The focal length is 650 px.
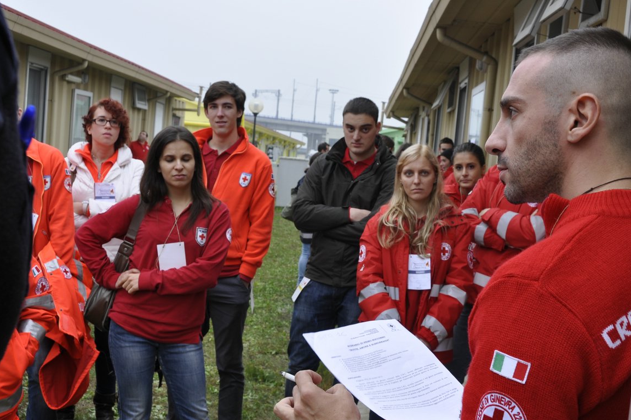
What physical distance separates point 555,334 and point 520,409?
156 mm

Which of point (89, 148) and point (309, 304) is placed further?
point (89, 148)

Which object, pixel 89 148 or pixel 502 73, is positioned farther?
pixel 502 73

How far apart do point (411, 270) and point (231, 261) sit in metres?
1.31

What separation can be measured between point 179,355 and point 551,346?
2.69 m

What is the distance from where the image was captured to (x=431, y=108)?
1712 centimetres

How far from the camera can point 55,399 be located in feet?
12.2

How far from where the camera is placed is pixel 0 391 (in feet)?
9.48

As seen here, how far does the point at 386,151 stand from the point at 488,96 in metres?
4.61

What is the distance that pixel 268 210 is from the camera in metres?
4.64

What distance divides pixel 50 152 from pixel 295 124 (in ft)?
155

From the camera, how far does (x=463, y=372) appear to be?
4.40m

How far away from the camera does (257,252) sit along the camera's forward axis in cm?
448

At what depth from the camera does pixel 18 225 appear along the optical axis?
0.79m

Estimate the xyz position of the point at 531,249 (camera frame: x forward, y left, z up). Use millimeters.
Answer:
(1348, -461, -85)

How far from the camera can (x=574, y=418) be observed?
1189 mm

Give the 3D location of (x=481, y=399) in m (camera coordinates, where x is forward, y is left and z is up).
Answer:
(1.23, -0.32, -0.37)

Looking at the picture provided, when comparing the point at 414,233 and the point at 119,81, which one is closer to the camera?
the point at 414,233

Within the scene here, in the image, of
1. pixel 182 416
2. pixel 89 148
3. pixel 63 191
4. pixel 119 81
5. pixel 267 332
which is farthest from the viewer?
pixel 119 81

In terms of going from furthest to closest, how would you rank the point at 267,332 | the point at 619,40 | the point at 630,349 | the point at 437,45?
1. the point at 437,45
2. the point at 267,332
3. the point at 619,40
4. the point at 630,349

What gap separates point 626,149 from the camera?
1467 millimetres

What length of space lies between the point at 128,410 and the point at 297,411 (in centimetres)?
206

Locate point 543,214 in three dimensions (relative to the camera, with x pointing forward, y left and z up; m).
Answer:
(1.62, -0.58, -0.01)
